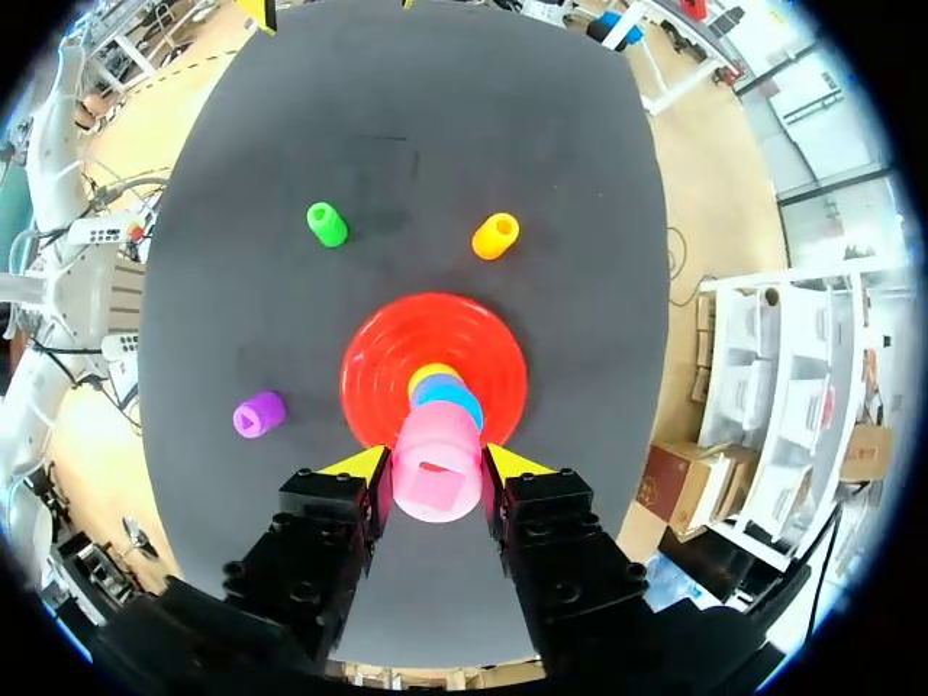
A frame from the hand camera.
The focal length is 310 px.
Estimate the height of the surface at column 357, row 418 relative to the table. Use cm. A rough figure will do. ~2 cm
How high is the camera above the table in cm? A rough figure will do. ~29 cm
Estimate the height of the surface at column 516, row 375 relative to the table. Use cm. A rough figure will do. ~2 cm
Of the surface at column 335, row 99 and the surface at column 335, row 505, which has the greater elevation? The surface at column 335, row 505
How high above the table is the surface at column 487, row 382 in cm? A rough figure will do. ~2 cm
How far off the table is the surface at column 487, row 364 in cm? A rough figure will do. ~2 cm
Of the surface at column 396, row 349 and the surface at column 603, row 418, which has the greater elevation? The surface at column 396, row 349
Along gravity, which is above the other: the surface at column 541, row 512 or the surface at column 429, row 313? The surface at column 541, row 512
